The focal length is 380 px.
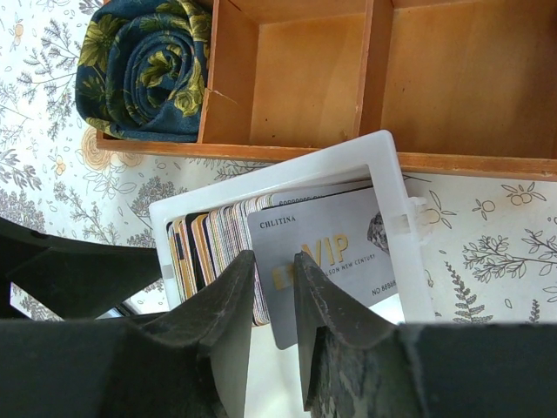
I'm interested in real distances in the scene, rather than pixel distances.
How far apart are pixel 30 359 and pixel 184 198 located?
0.150m

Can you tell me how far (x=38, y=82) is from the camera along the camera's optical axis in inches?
13.56

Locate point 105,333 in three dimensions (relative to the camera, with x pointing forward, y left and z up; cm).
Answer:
(3.3, 1.5, -1.1)

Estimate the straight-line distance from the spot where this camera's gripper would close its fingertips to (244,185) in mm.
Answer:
37

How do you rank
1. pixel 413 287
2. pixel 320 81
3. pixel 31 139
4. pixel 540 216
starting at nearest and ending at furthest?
pixel 413 287
pixel 540 216
pixel 320 81
pixel 31 139

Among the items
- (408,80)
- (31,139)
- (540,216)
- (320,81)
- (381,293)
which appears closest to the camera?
(381,293)

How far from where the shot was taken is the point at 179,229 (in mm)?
176

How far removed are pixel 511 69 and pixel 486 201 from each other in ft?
0.213

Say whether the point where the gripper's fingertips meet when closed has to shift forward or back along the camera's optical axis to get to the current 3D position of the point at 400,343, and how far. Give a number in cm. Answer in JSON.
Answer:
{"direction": "back", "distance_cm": 11.5}

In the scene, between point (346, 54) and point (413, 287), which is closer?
point (413, 287)

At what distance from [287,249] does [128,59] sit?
0.174 m

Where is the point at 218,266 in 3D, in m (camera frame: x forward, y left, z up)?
(0.168, 0.027, -0.025)

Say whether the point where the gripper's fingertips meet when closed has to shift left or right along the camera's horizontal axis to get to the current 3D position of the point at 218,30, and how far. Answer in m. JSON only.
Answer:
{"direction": "left", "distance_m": 0.030}

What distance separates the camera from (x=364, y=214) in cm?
15.9

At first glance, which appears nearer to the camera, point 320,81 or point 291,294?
point 291,294

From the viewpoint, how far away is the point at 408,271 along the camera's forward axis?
134 mm

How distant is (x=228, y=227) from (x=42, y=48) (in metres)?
0.304

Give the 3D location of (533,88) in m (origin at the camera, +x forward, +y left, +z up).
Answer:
(0.178, -0.121, 0.057)

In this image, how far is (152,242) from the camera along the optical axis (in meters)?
0.290

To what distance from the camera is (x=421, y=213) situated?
0.645 ft

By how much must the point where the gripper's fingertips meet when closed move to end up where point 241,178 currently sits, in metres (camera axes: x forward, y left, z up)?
(0.018, 0.015, 0.033)

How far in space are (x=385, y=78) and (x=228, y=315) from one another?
172 mm

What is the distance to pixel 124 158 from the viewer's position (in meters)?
0.300

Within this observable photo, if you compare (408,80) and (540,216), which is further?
(408,80)

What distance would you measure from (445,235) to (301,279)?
0.117m

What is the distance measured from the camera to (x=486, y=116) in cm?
18.8

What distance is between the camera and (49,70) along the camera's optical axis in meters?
0.337
